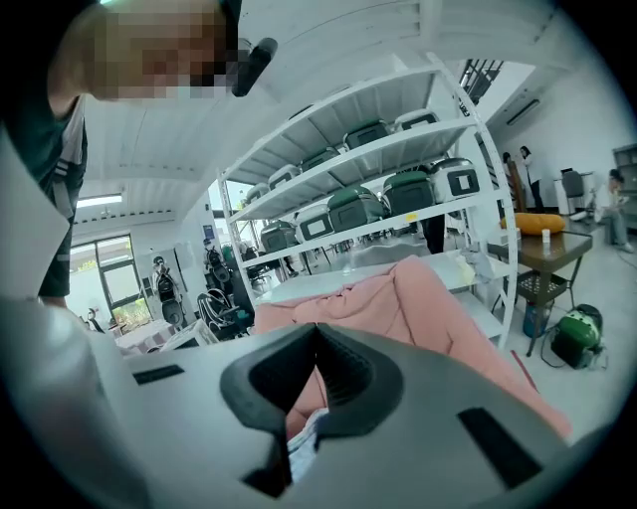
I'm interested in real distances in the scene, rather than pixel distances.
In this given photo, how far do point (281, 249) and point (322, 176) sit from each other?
0.652 meters

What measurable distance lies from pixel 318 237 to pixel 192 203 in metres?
3.392

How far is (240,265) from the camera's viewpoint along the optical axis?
1274 mm

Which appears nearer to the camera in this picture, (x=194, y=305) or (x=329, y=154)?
(x=329, y=154)

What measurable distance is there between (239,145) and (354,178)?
1.822 m

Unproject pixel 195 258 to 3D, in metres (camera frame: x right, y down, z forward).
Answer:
(-3.319, 0.194, 3.354)

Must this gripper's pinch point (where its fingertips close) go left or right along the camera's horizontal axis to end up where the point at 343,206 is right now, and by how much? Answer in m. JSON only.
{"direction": "right", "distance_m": 0.160}

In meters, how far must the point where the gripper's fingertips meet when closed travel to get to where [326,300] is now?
0.405

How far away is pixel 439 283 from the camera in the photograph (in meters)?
0.410

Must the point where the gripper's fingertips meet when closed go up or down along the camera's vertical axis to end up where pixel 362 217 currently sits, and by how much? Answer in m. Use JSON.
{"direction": "up", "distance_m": 0.255}

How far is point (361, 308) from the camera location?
46.0 cm

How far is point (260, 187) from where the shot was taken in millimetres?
1247

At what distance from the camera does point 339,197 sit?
91.0 cm

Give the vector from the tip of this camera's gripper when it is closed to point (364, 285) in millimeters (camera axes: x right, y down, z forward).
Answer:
(167, 67, 403)

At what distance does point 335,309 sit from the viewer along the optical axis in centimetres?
46.4

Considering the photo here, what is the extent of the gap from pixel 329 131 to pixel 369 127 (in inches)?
17.70

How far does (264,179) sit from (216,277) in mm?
3039

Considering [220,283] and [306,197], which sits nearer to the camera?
[306,197]

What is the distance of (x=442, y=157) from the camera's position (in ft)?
3.056

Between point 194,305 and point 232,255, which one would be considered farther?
point 232,255

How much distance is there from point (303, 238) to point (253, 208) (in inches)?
18.16

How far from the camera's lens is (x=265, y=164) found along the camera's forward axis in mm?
1268

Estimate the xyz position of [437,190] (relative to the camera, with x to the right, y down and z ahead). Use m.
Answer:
(0.711, -0.371, 0.728)

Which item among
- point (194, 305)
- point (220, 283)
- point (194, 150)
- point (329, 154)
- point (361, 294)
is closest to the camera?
point (361, 294)

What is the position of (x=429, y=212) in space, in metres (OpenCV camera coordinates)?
(0.558, -0.201, 0.648)

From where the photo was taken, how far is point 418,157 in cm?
95.6

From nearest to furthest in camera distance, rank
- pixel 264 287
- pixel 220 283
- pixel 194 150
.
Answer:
pixel 194 150 < pixel 220 283 < pixel 264 287
